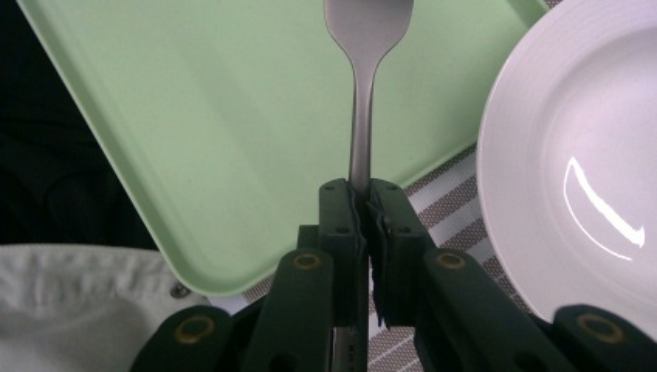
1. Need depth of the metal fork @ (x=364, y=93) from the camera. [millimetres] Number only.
93
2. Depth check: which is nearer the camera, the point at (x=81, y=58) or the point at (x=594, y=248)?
point at (x=594, y=248)
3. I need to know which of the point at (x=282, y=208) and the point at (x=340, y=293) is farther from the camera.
point at (x=282, y=208)
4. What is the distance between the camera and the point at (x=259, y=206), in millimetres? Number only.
213
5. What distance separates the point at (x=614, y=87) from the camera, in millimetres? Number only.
193
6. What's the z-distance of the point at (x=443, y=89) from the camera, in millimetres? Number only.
207
